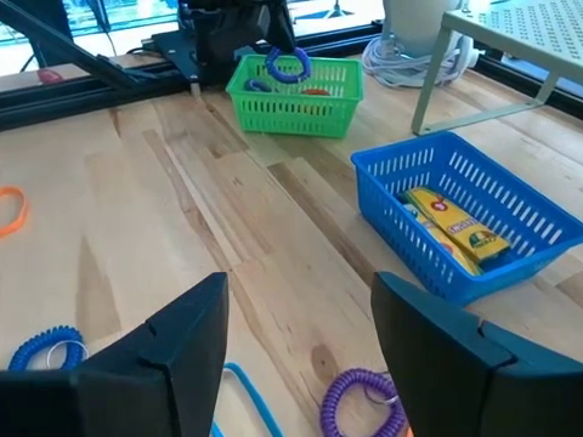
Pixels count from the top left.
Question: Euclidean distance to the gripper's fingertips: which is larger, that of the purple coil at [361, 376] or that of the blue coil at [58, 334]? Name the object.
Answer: The blue coil.

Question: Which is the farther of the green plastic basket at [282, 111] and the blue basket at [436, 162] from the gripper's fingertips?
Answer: The green plastic basket.

